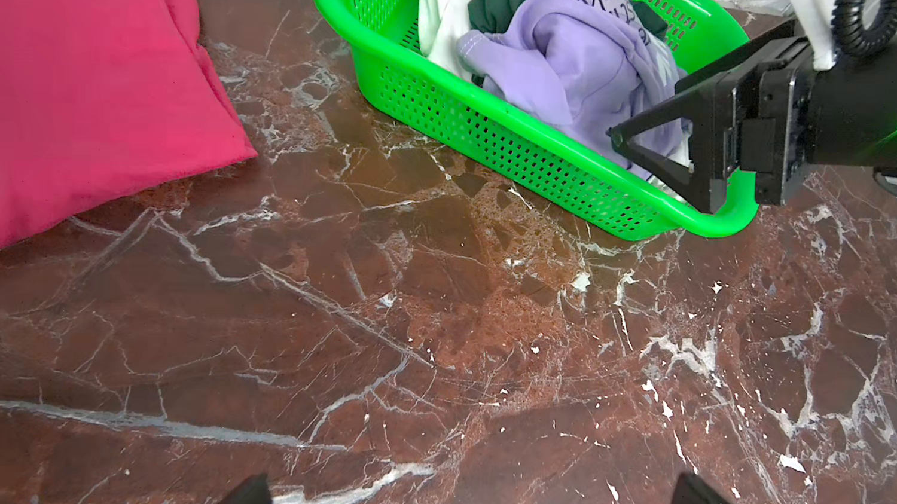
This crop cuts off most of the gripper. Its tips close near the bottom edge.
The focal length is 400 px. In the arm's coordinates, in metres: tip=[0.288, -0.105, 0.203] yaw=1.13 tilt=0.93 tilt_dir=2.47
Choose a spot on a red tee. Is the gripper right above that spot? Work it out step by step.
Red tee: pixel (24, 68)
Where the gripper would land: (381, 480)
Gap right in the image ≈ -0.248 m
Gap up in the image ≈ 0.227 m
Image right, in the arm's axes = (cos(yaw), sin(yaw)) = (cos(1.13), sin(1.13)) = (0.427, 0.904)
Image up, in the arm's axes = (-sin(yaw), cos(yaw)) = (-0.904, 0.427)
Move = gap right × image right + gap up × image up = -0.248 × (0.427, 0.904) + 0.227 × (-0.904, 0.427) = (-0.311, -0.127) m
Target = tip + move = (0.288, -0.105) + (-0.311, -0.127) = (-0.023, -0.232) m
Length of the move = √((-0.311)² + (-0.127)²) = 0.336 m
Lined up (within 0.02 m)? 0.336 ≥ 0.02, so no
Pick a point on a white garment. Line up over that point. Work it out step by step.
White garment: pixel (445, 5)
Where the gripper would land: (381, 480)
Gap right in the image ≈ 0.017 m
Gap up in the image ≈ 0.329 m
Image right, in the arm's axes = (cos(yaw), sin(yaw)) = (cos(1.13), sin(1.13)) = (0.427, 0.904)
Image up, in the arm's axes = (-sin(yaw), cos(yaw)) = (-0.904, 0.427)
Move = gap right × image right + gap up × image up = 0.017 × (0.427, 0.904) + 0.329 × (-0.904, 0.427) = (-0.290, 0.156) m
Target = tip + move = (0.288, -0.105) + (-0.290, 0.156) = (-0.002, 0.051) m
Length of the move = √((-0.290)² + 0.156²) = 0.329 m
Lined up to begin with (within 0.02 m)? 0.329 ≥ 0.02, so no
